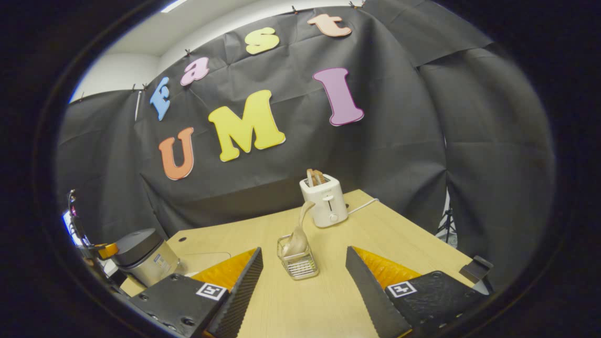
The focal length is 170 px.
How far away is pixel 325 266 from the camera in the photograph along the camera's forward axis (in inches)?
13.32

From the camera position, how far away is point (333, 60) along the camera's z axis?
2.146ft

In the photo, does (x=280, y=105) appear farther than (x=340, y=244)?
Yes

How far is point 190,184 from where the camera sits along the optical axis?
2.775ft

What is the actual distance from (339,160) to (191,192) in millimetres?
825

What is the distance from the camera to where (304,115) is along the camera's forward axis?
71.3 cm

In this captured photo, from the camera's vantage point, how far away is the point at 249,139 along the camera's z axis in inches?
30.41

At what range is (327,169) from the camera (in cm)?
76.2

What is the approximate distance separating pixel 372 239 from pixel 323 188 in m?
0.233

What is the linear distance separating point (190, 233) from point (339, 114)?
3.485ft

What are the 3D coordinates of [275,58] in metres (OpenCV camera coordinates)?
(-0.122, -0.655, 0.716)

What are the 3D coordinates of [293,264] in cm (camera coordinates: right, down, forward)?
(-1.3, 21.6, 30.0)

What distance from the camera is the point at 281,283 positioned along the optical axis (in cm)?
30.4

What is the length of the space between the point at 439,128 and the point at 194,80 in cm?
136.7

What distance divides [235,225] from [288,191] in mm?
336

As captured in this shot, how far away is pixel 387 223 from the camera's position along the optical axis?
1.457ft

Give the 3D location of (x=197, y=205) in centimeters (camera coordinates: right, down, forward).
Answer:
(-60.0, 22.3, 85.7)

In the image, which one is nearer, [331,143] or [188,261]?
[188,261]

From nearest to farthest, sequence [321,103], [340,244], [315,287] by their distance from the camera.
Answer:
[315,287] < [340,244] < [321,103]

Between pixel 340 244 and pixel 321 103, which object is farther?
pixel 321 103

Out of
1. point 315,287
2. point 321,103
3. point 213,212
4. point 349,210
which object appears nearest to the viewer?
point 315,287

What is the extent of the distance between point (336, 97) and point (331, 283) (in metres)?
0.733

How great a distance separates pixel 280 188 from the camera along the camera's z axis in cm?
78.9
